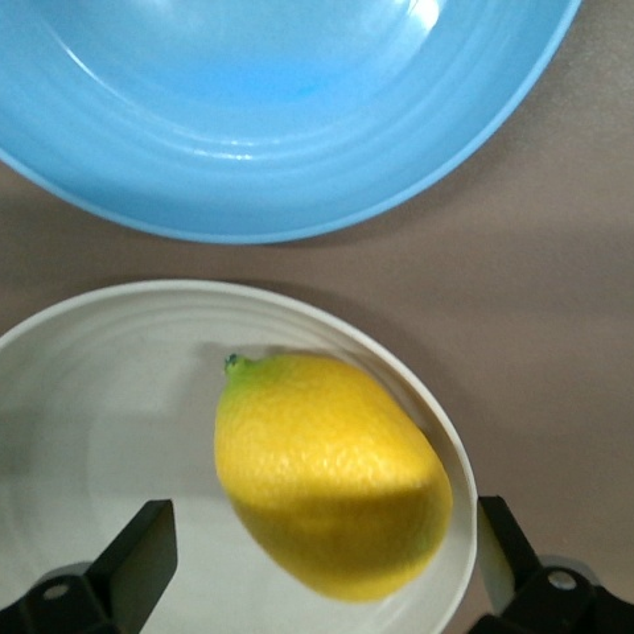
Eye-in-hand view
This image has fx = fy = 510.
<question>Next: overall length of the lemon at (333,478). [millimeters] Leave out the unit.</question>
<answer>92</answer>
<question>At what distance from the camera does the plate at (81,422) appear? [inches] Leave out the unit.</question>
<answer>7.5</answer>
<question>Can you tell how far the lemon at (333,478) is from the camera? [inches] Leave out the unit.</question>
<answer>5.6</answer>
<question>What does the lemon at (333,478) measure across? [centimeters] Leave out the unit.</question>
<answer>5.9</answer>
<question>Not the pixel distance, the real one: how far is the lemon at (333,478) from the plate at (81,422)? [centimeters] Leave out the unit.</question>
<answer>10.9</answer>
